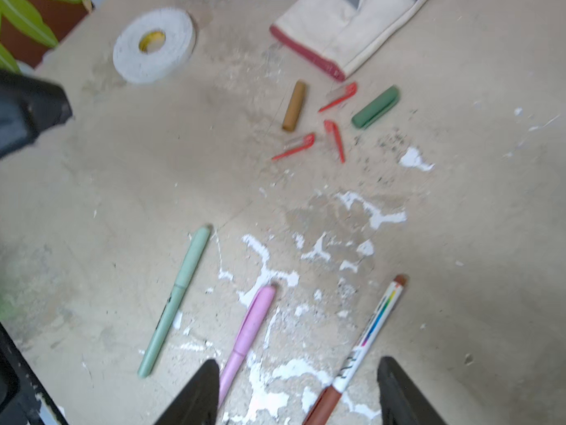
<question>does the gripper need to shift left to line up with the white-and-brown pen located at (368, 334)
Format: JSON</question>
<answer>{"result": false}</answer>
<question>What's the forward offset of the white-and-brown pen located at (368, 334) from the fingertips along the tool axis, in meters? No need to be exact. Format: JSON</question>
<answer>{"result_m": 0.10}</answer>
